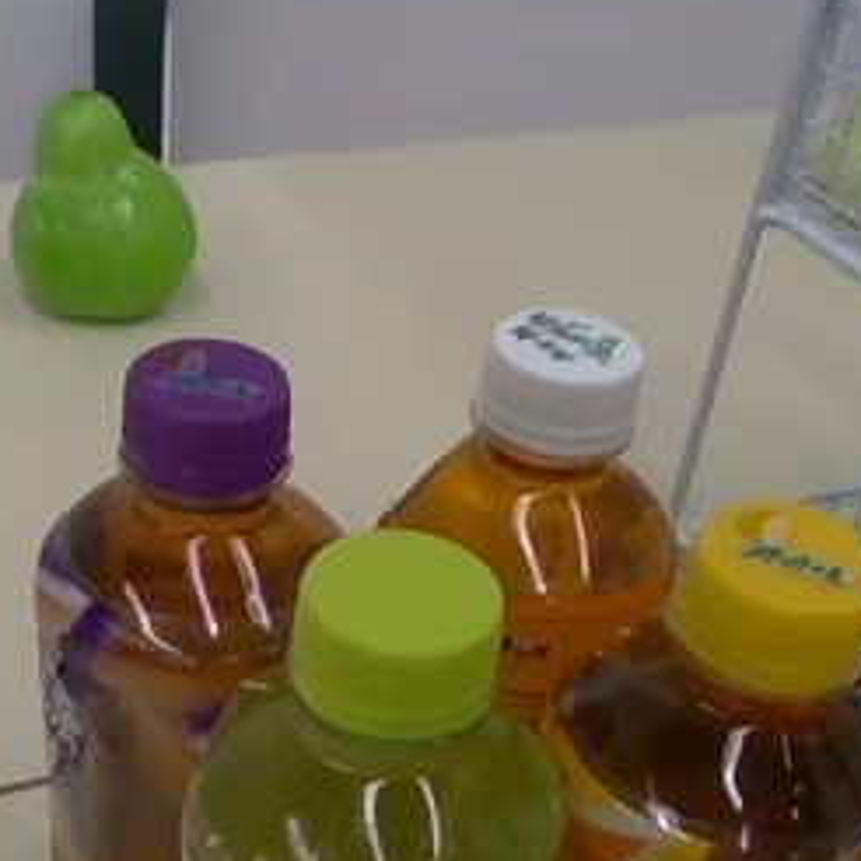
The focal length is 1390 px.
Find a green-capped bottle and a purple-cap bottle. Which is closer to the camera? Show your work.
Green-capped bottle: at (376, 810), depth ≈ 20.1 cm
Purple-cap bottle: at (204, 400), depth ≈ 23.5 cm
Depths: 20.1 < 23.5
Closer to the camera: green-capped bottle
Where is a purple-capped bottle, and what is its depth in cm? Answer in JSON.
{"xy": [173, 565], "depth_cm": 24.7}
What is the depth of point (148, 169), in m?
0.55
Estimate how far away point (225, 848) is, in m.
0.21
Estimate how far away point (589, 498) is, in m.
0.26
